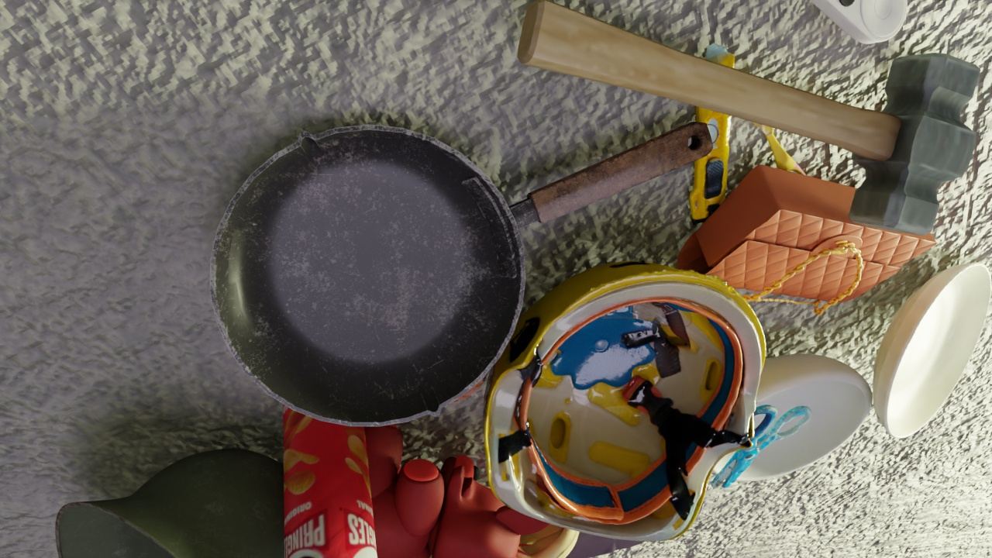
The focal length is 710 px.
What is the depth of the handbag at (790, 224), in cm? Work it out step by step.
Endpoints: (678, 266), (935, 242)
True size ~ 20.7 cm
Size in the image = sqrt((935 - 678)**2 + (266 - 242)**2) = 258 px
Depth = focal length * true size / size in the image = 710 * 20.7 / 258 = 57.0 cm
